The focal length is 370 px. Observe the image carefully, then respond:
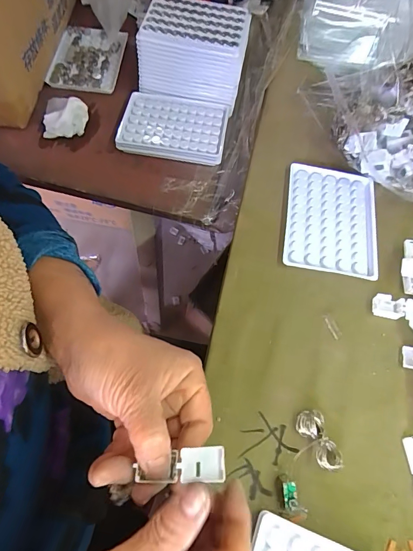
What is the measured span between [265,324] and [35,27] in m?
0.447

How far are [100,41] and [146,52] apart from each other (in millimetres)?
145

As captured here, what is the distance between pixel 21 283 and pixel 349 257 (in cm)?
29.6

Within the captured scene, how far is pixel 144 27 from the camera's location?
1.425 ft

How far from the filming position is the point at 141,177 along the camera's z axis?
453mm

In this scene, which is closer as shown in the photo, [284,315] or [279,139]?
[284,315]

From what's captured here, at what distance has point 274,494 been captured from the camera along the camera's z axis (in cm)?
27.9

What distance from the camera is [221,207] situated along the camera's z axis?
17.23 inches

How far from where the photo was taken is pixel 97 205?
1.134 m

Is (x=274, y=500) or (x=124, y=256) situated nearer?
(x=274, y=500)

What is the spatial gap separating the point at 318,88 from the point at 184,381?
38.7cm

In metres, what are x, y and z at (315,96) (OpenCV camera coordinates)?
(0.132, -0.218, 0.450)

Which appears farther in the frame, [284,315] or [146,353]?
[284,315]

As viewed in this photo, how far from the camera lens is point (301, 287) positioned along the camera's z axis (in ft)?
1.157

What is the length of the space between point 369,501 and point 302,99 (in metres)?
0.428

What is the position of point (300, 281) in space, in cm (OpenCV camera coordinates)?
(9.0, 0.5, 35.5)

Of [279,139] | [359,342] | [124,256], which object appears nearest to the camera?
[359,342]

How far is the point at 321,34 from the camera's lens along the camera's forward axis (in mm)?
530

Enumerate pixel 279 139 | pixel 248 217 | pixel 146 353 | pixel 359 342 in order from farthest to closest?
1. pixel 279 139
2. pixel 248 217
3. pixel 359 342
4. pixel 146 353

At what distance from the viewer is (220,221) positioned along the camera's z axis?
43.6cm

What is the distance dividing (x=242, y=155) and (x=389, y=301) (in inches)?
9.78

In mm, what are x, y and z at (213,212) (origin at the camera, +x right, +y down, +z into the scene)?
(9, -75, 435)

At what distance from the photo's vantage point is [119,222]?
1168 mm
